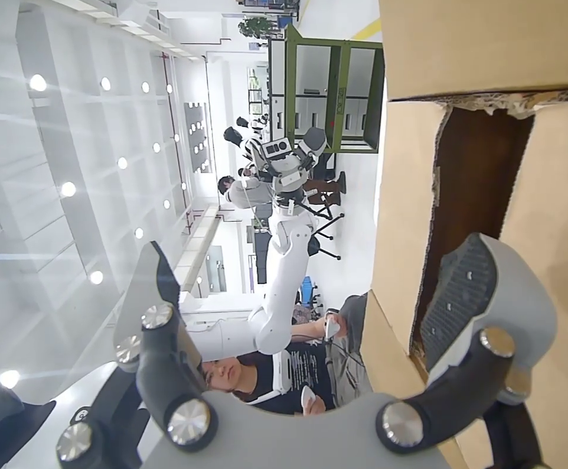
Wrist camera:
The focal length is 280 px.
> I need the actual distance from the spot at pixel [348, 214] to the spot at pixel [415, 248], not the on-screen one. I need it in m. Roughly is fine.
~2.9 metres
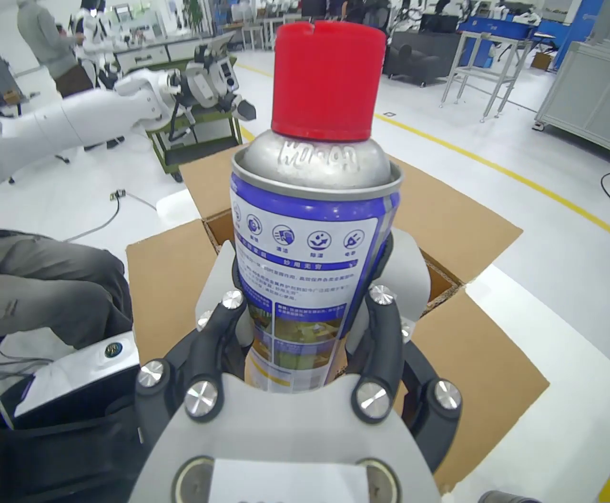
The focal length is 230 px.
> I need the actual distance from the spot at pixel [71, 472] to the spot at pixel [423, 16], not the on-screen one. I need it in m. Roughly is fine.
~5.4 metres
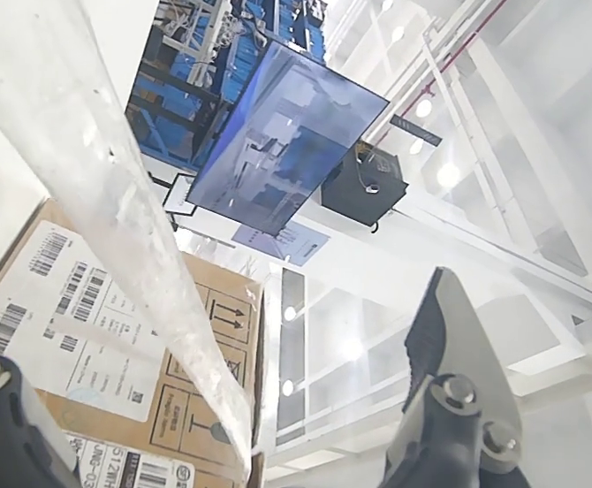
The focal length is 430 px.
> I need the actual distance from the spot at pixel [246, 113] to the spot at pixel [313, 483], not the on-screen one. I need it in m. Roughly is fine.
~4.4 metres
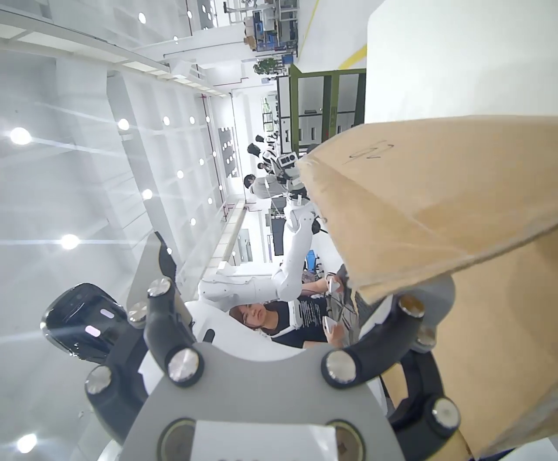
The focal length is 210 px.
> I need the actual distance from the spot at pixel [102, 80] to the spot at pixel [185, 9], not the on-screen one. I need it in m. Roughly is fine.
~3.1 metres
